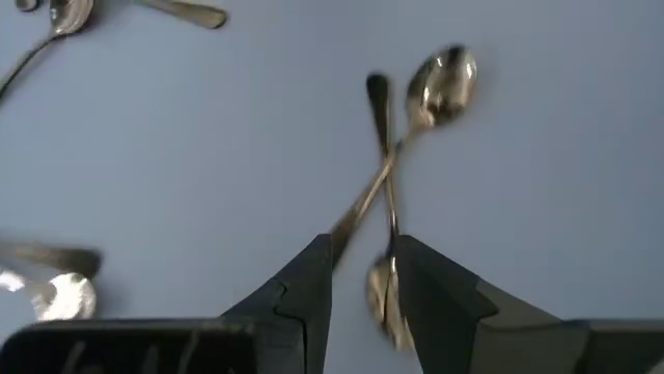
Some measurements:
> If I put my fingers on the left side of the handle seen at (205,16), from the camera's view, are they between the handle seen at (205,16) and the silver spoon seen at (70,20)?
yes
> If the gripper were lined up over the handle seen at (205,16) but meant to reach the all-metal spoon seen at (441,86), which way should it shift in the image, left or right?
right
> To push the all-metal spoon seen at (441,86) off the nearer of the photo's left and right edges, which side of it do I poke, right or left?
left
